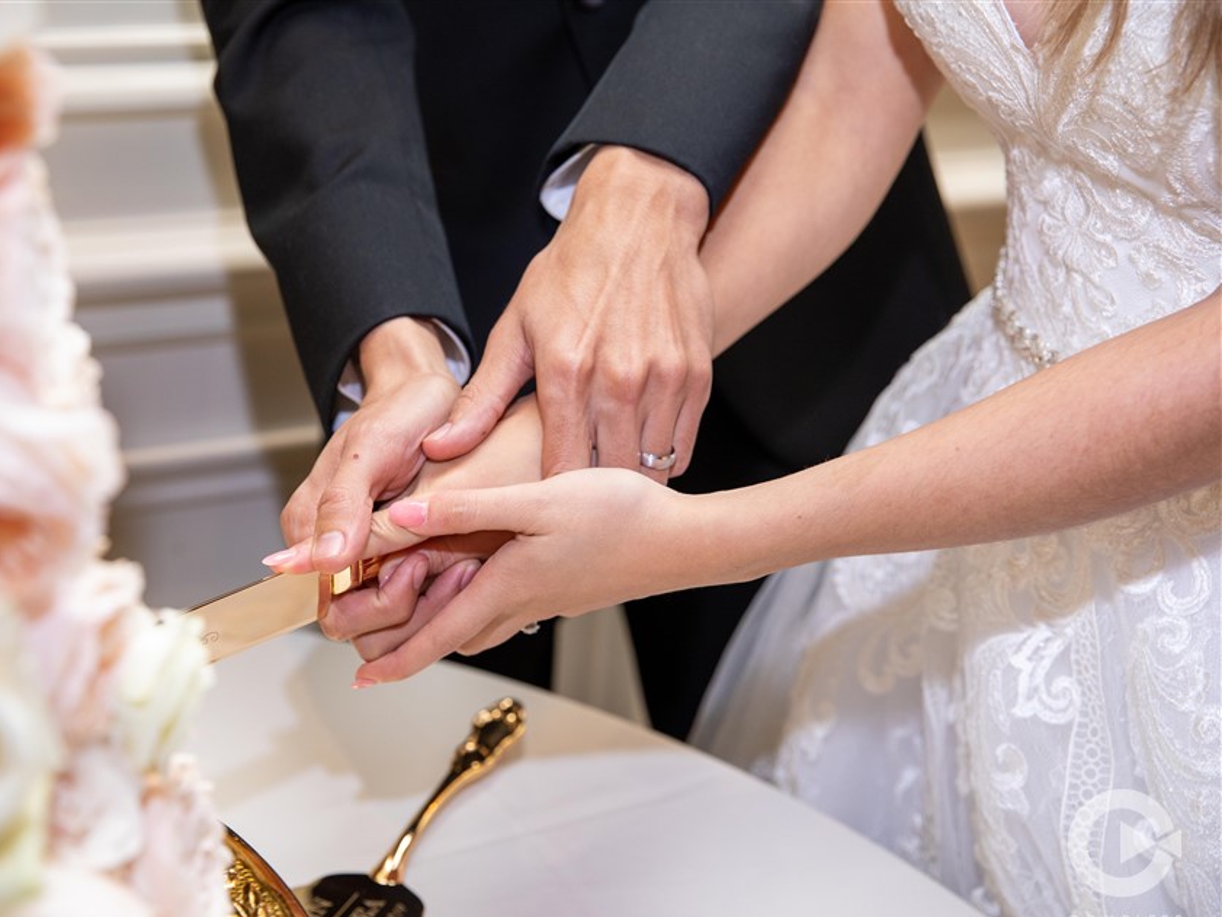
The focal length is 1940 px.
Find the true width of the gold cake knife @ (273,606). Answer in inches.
1.1
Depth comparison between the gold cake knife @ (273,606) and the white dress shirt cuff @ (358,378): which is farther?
white dress shirt cuff
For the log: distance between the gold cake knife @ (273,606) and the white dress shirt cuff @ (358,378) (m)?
0.237
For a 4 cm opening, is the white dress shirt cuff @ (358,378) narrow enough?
No
